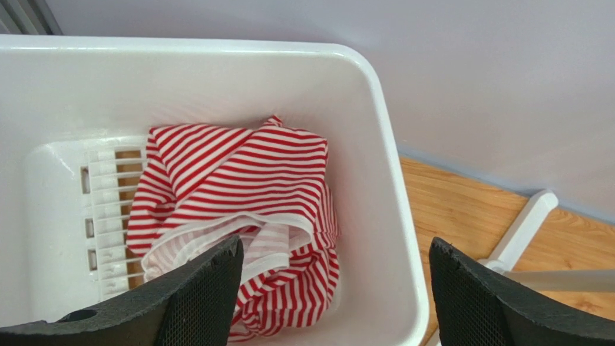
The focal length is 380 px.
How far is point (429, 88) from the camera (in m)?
0.401
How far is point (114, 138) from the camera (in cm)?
39.9
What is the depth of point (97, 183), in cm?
38.8
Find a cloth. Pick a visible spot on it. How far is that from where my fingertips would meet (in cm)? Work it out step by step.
Where the fingertips would meet: pixel (335, 244), depth ≈ 14.9 cm
Cloth: pixel (231, 182), depth ≈ 38.2 cm
Forward = object depth - fingertip depth = 38.2 - 14.9 = 23.3 cm
Right of the fingertips ≈ -10.5 cm
Down from the fingertips ≈ -3.2 cm
Distance = √(forward² + right² + down²) = √(23.3² + (-10.5)² + (-3.2)²) = 25.8 cm
